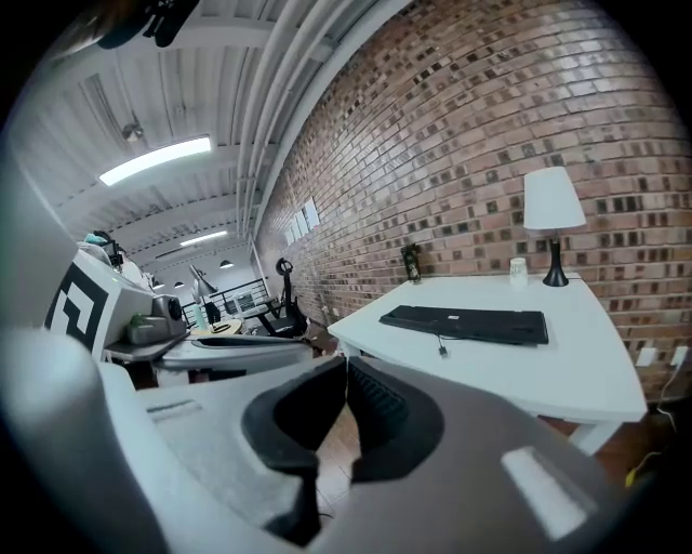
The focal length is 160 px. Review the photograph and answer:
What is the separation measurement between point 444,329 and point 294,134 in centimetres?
218.4

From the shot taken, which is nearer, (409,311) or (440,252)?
(409,311)

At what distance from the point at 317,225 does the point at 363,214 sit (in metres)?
0.687

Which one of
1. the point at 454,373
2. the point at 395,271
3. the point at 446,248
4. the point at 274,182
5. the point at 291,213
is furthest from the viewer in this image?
the point at 274,182

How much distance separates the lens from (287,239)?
2526 mm

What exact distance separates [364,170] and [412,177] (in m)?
0.359

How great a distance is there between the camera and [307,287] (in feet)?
7.859

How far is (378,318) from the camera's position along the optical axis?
0.570 meters

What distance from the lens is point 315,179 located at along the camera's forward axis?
1.418 metres

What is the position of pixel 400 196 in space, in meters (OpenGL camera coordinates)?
(0.299, 0.441, -0.834)

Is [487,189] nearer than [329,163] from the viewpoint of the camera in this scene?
Yes

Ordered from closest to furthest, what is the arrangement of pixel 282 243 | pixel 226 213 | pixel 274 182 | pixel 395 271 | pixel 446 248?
pixel 446 248 → pixel 395 271 → pixel 274 182 → pixel 282 243 → pixel 226 213

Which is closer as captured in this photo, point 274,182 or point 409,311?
point 409,311

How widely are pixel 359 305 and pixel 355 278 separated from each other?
260 millimetres

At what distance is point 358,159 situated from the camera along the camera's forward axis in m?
0.965

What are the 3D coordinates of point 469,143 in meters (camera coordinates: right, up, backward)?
(0.515, 0.555, -0.474)

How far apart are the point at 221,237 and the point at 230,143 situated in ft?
8.988

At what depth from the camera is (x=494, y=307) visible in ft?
1.241

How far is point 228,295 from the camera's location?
384.6cm

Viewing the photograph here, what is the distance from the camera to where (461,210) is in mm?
618

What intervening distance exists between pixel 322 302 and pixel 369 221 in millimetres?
1354

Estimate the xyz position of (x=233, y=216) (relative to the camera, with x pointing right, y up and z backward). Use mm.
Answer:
(-3064, 1580, -3740)

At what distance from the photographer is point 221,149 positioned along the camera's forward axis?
5.250 ft
